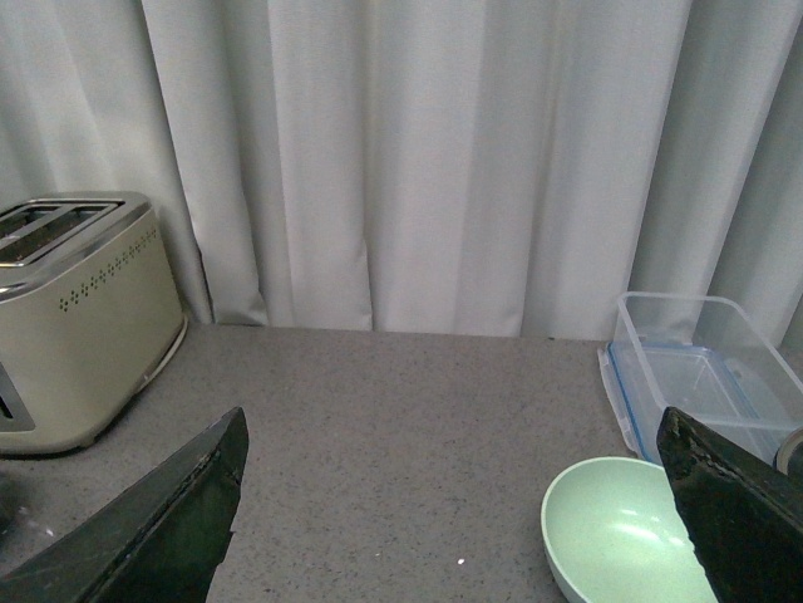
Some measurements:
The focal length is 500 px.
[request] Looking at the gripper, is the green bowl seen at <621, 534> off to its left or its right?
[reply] Right.
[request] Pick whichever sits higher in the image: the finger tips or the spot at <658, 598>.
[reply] The finger tips.
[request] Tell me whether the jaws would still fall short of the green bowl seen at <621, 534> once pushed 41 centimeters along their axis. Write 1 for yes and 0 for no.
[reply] 0
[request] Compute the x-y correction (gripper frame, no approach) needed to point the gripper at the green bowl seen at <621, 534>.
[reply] Right 16.4 centimeters and down 27.9 centimeters.
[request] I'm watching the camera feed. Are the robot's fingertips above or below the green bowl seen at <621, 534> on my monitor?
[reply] Above.
